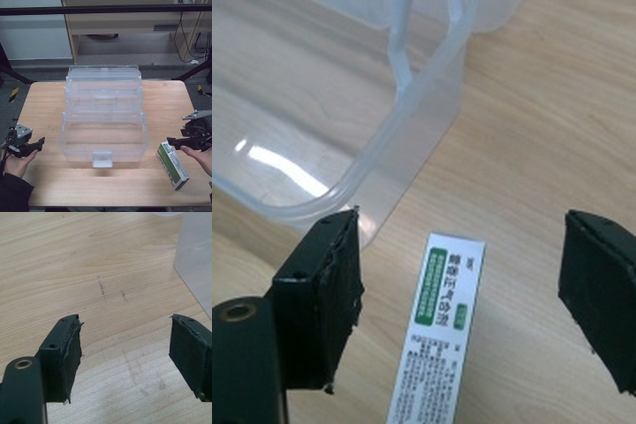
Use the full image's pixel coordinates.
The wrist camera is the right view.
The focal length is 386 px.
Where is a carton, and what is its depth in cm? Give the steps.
Pixel: (439, 334)
Edges: (407, 327), (467, 340)
Size in the image = sqrt((467 - 407)^2 + (340 - 327)^2) = 61 px
True size ≈ 2.7 cm
Depth = focal length * true size / size in the image = 386 * 2.7 / 61 = 17.1 cm
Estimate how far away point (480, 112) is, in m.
0.32
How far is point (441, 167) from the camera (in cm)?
30.2
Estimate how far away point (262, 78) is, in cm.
33.8
